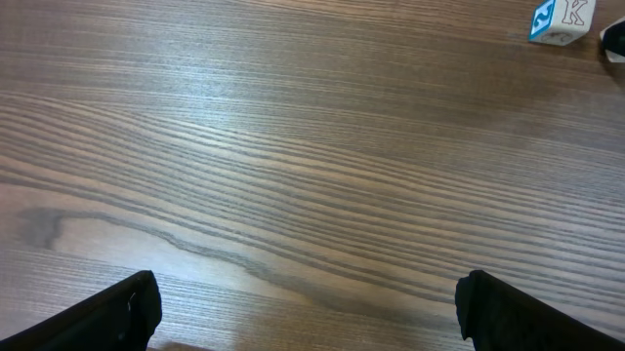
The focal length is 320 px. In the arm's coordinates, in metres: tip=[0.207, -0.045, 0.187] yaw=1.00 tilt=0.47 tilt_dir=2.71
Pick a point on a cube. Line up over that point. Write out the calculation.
Cube: at (562, 16)
Spot straight below the gripper: (326, 214)
Gap right in the picture ≈ 0.186 m
Gap up in the picture ≈ 0.165 m
Picture right, in the arm's axes = (cos(yaw), sin(yaw)) = (cos(1.00), sin(1.00)) = (0.540, 0.841)
Picture up, in the arm's axes = (-sin(yaw), cos(yaw)) = (-0.841, 0.540)
Move = gap right × picture right + gap up × picture up = 0.186 × (0.540, 0.841) + 0.165 × (-0.841, 0.540) = (-0.038, 0.246) m
Goal = tip + move = (0.207, -0.045) + (-0.038, 0.246) = (0.169, 0.201) m
Length of the move = √((-0.038)² + 0.246²) = 0.249 m
Lined up to begin with (within 0.02 m)? 0.249 ≥ 0.02, so no
